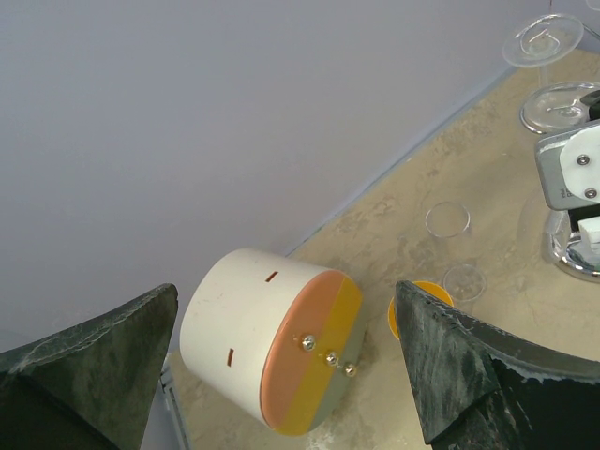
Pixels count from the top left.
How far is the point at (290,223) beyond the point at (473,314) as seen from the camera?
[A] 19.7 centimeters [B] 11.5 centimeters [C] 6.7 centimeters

[A] 19.7 centimeters

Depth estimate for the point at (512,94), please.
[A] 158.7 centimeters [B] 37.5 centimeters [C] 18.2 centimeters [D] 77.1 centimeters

[D] 77.1 centimeters

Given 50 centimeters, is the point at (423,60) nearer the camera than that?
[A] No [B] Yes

[A] No

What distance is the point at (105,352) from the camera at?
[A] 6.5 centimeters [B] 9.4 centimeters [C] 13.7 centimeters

[B] 9.4 centimeters

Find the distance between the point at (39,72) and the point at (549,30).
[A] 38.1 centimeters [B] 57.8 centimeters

[B] 57.8 centimeters

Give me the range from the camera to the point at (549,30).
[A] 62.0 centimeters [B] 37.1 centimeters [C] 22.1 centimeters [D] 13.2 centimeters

[B] 37.1 centimeters

